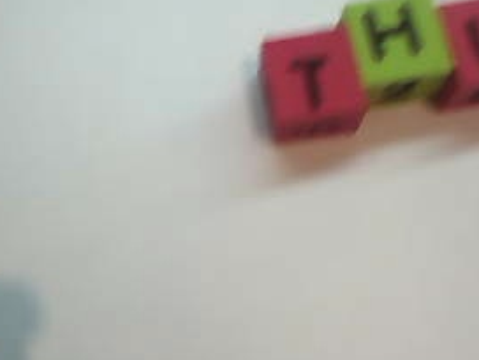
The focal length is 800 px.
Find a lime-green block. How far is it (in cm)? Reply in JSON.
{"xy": [397, 30], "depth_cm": 44.2}
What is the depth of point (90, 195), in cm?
47.8
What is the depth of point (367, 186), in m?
0.467
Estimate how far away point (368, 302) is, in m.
0.447
